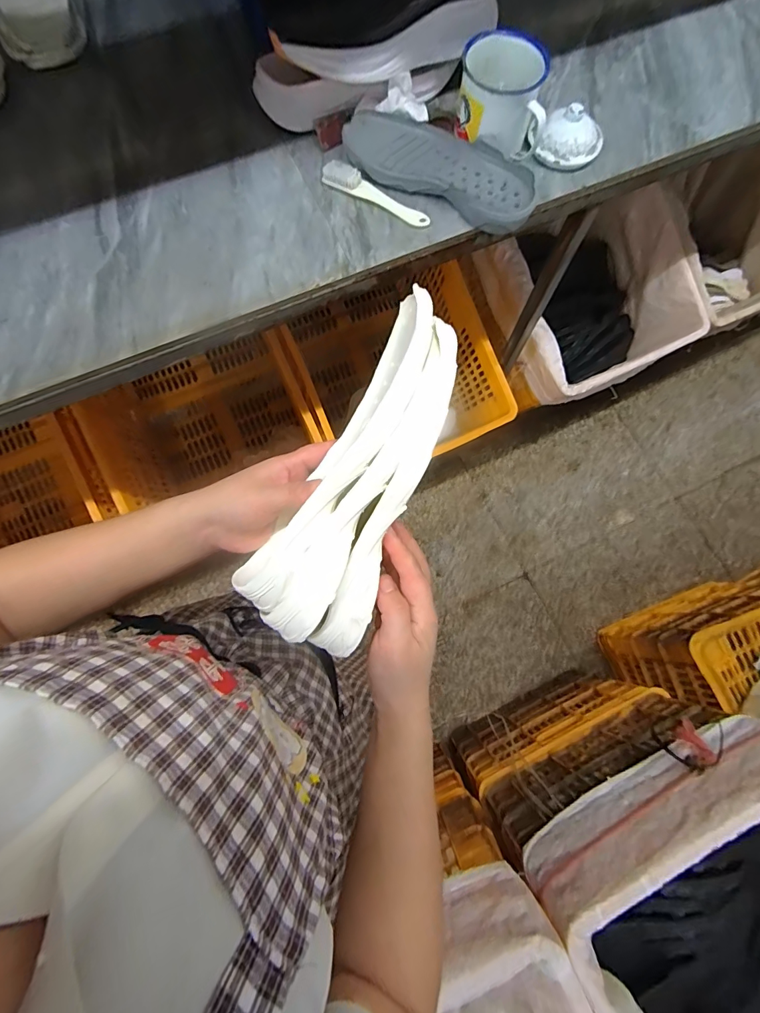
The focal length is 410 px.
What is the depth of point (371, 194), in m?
0.55
